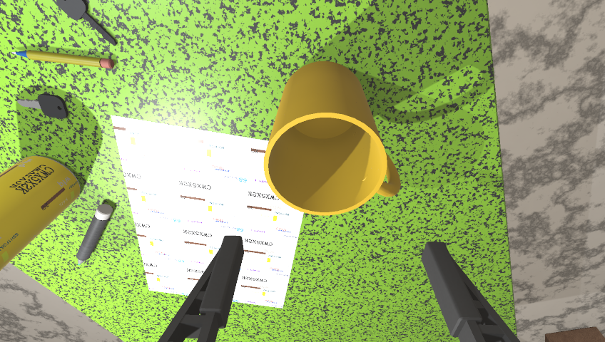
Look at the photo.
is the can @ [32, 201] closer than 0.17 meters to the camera No
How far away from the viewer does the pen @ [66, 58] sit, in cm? 26.1
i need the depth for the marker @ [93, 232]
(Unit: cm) 37.2
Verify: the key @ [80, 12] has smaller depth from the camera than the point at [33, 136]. Yes
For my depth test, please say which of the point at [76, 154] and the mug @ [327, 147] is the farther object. point at [76, 154]
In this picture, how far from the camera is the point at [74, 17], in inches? 9.7
